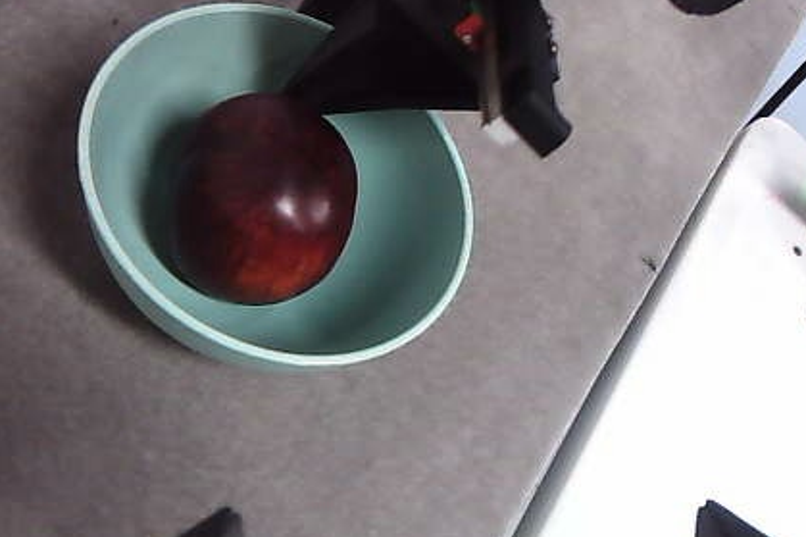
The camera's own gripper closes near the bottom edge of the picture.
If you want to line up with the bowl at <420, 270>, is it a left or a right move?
Left for the bowl at <420, 270>.
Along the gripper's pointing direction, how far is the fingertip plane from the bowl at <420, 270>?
That'd be 17.5 centimeters.
